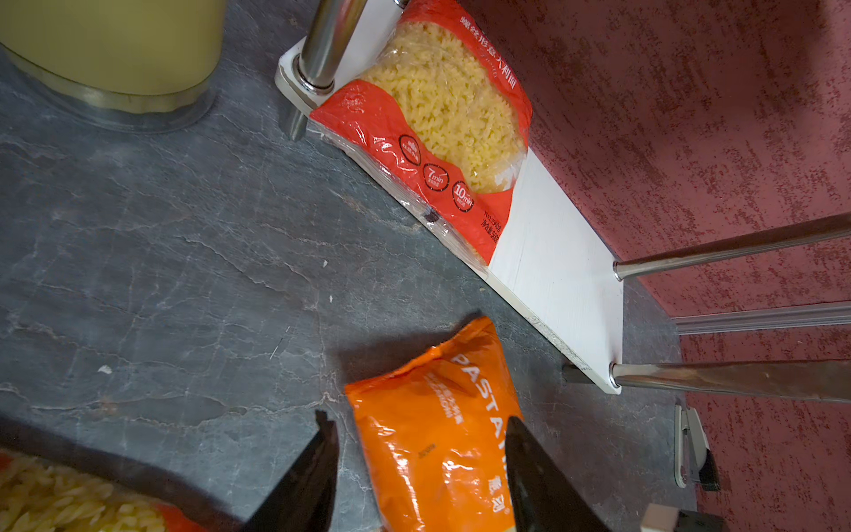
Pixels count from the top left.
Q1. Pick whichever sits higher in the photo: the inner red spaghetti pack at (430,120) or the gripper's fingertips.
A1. In the photo, the inner red spaghetti pack at (430,120) appears higher than the gripper's fingertips.

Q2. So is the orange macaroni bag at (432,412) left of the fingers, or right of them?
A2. For the orange macaroni bag at (432,412), it's right.

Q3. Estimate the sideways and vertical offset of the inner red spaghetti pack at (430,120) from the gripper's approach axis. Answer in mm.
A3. Move 9 millimeters to the right and 77 millimeters up.

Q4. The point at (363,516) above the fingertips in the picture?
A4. No.

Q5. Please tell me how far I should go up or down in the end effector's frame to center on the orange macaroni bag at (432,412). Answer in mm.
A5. The up/down offset of the orange macaroni bag at (432,412) from the tool axis, in gripper coordinates, is 115 millimeters down.

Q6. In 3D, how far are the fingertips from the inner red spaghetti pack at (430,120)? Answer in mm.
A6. About 203 millimeters.

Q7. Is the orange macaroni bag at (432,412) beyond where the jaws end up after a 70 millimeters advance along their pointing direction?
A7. Yes

